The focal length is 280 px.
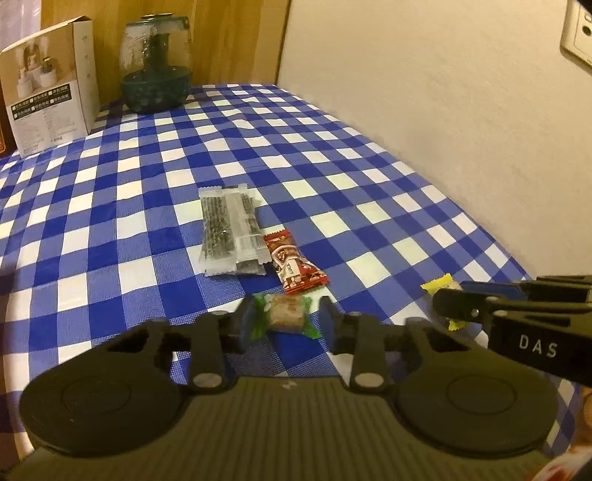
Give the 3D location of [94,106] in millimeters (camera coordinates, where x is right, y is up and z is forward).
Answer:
(-330, 217, 348)

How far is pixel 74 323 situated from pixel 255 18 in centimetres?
59.7

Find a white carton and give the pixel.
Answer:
[48,100]

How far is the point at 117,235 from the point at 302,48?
1.641ft

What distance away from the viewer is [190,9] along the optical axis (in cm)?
36.6

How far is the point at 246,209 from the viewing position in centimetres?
20.8

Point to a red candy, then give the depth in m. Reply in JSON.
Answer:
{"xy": [294, 265], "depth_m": 0.183}

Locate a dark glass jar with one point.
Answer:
(157,70)

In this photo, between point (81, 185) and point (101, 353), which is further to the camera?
point (81, 185)

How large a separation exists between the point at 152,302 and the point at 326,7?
0.54 m

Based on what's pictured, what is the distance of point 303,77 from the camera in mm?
500

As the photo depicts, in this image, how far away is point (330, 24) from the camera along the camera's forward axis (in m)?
0.39

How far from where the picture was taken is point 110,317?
14.6 cm

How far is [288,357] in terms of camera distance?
15.0 cm

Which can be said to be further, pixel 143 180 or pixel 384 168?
pixel 384 168

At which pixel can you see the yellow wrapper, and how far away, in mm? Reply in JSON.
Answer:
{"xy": [439, 287], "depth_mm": 175}

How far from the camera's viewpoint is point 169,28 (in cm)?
29.8

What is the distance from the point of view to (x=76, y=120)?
28.8 centimetres

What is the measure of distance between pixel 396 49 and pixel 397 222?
26.1 centimetres

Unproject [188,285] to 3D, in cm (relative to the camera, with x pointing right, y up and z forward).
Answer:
(-6.7, -3.5, 17.6)

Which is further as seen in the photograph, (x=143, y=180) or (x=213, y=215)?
(x=143, y=180)

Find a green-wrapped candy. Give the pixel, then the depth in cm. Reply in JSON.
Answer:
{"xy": [287, 315], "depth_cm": 15.7}
